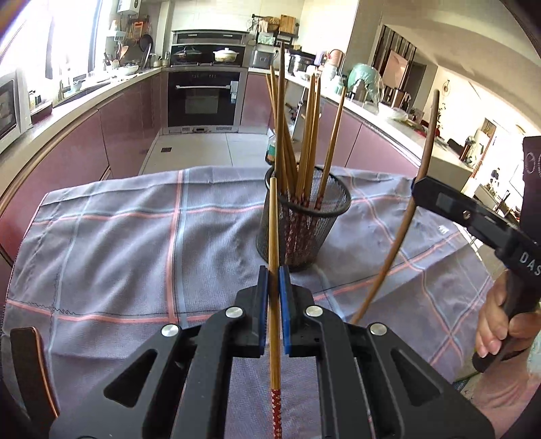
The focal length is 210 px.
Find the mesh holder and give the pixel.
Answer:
(304, 233)

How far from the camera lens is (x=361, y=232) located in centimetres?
31.4

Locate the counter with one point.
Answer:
(63, 119)

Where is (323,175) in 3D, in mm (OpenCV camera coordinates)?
(58, -48, 229)

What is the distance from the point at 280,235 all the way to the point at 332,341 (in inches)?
6.01

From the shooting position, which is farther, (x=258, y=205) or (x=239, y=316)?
(x=258, y=205)

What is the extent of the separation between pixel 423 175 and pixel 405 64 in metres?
4.32

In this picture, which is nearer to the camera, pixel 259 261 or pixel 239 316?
pixel 239 316

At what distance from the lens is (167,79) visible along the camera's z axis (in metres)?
1.59

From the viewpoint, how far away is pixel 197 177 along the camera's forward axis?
32.4 centimetres

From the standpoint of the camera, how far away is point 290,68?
1.71 meters

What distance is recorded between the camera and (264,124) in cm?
232.1

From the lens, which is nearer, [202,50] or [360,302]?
[360,302]

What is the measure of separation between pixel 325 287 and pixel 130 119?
4.810ft

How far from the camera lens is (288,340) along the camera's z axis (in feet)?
0.23

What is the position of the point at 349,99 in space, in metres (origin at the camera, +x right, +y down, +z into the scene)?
(0.481, -0.741, 1.077)

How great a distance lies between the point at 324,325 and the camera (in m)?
0.07

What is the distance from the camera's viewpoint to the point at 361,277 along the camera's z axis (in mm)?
249

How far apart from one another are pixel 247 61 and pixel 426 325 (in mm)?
2757

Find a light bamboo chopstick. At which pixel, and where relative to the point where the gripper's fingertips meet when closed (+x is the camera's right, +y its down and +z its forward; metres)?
(273, 243), offset (0.001, -0.019, -0.001)
